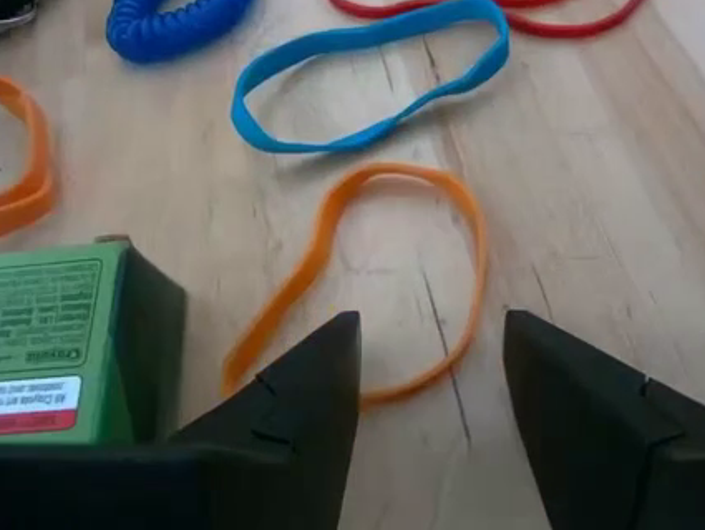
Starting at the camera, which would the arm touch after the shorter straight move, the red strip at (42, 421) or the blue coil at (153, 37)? The red strip.
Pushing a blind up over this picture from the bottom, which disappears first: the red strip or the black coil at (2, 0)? The red strip.
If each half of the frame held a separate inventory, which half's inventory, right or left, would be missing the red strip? Right.
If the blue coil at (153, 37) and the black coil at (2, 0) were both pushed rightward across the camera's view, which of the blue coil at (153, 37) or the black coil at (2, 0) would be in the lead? The blue coil.
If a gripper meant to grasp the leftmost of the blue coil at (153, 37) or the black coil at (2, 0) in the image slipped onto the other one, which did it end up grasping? The blue coil.
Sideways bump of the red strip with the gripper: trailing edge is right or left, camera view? Right.
